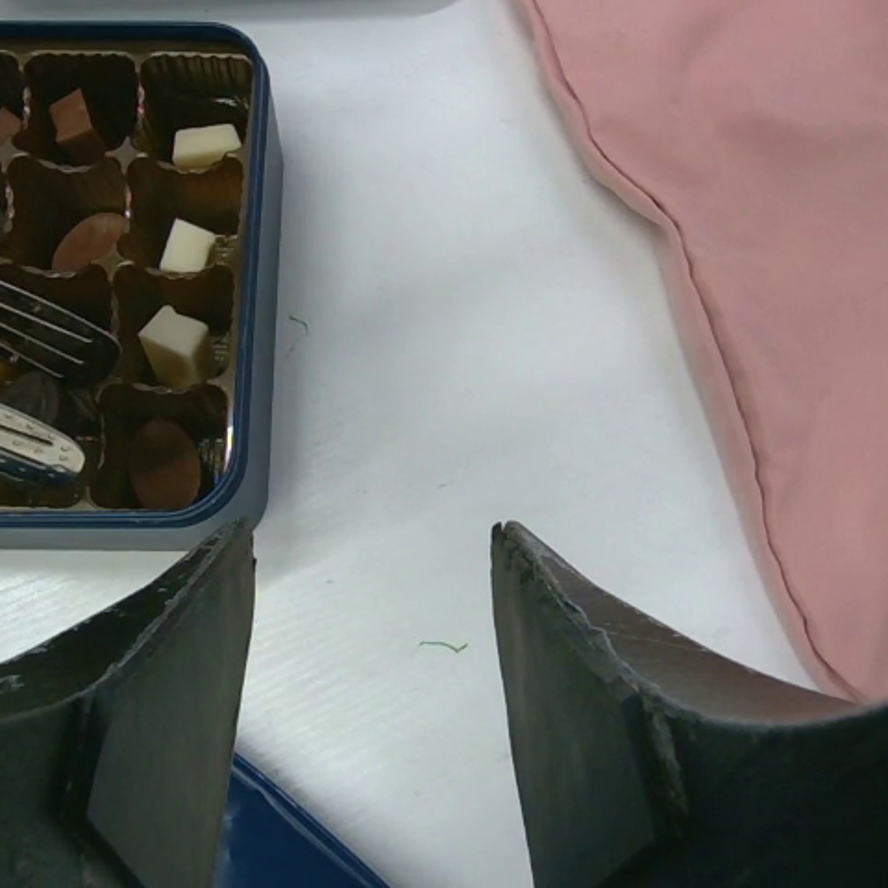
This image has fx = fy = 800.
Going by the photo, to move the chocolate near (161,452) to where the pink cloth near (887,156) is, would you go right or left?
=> right
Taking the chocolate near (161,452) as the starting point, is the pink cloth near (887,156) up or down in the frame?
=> up
